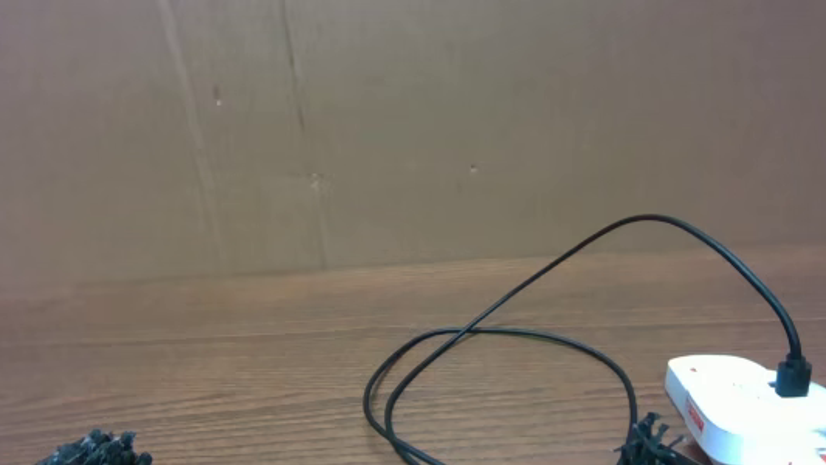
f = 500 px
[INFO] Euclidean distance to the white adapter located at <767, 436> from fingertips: 27 cm
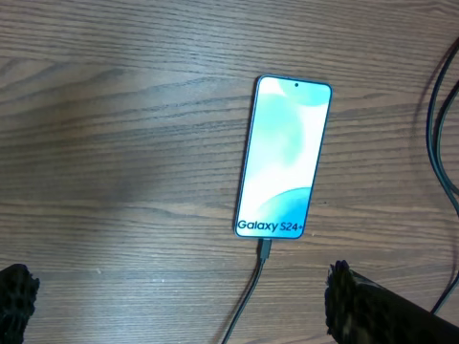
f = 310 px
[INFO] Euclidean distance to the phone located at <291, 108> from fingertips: 24 cm
